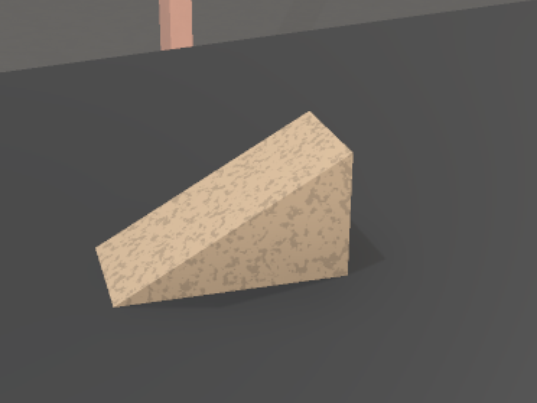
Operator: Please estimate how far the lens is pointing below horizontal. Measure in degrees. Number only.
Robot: 24
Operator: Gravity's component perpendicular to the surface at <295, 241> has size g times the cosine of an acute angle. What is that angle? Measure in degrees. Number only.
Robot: 90
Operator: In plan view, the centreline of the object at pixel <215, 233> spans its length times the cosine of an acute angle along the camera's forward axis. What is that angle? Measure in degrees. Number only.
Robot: 73
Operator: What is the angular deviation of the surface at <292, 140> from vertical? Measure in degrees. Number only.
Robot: 61
